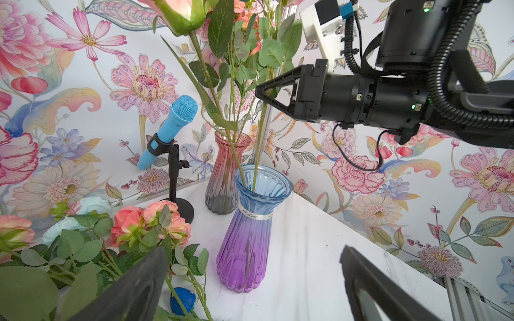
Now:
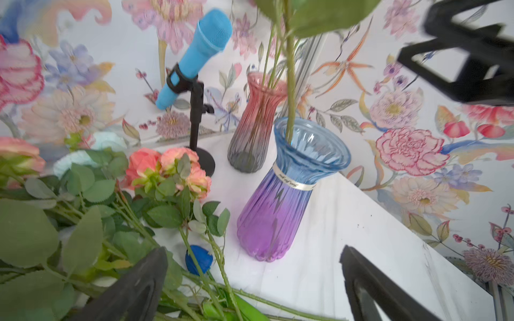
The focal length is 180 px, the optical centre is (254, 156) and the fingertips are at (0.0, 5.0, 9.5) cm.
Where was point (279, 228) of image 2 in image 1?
[250, 257]
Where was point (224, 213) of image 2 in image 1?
[203, 253]
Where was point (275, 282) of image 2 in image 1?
[255, 311]
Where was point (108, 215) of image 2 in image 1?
[98, 271]
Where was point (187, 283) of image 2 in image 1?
out of view
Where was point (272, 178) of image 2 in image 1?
[239, 215]
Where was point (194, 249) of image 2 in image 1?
[178, 291]
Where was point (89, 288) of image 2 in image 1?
out of view
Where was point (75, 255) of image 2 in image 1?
[71, 309]
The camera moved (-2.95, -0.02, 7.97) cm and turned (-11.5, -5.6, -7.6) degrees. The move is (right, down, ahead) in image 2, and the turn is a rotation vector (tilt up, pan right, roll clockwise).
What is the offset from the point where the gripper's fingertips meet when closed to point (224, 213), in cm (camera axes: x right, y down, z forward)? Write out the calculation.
Match in image 1: (203, 253)
Lens distortion: small, but non-square pixels can throw off triangulation
Depth by eye ≈ 29.7 cm
Right of the camera ≈ -5.0 cm
Down from the camera ≈ 8.8 cm
Offset = (right, down, depth) − fingertips = (-5.0, 8.8, 29.7) − (0.0, 5.0, 9.5) = (-5.0, 3.8, 20.2) cm
Between the fingers? no
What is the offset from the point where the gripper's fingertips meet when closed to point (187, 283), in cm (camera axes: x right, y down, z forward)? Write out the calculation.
Match in image 1: out of view, so can't triangulate
Depth by eye ≈ 25.4 cm
Right of the camera ≈ -9.4 cm
Down from the camera ≈ 16.8 cm
Offset = (right, down, depth) − fingertips = (-9.4, 16.8, 25.4) − (0.0, 5.0, 9.5) = (-9.4, 11.8, 15.9) cm
Between the fingers? no
